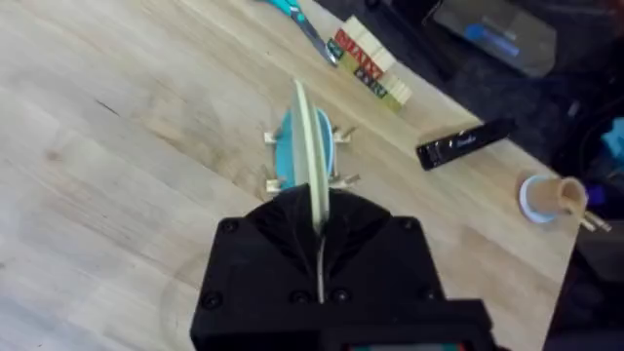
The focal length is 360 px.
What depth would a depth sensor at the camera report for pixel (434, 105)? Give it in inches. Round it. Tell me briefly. Pixel (434, 105) sits 23 inches from the camera.
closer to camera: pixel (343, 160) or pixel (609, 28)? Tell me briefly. Out of pixel (343, 160) and pixel (609, 28), closest to the camera is pixel (343, 160).
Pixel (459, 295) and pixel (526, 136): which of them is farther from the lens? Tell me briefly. Comparing how far pixel (459, 295) and pixel (526, 136) are from the camera, the farther is pixel (526, 136).
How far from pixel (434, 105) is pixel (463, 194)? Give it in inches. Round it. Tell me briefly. As the crow flies, pixel (463, 194) to pixel (434, 105) is 6 inches.
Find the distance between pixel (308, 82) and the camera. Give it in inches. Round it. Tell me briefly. Pixel (308, 82) sits 21 inches from the camera.
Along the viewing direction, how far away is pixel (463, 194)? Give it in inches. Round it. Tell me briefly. The range from the camera to pixel (463, 194) is 23 inches.
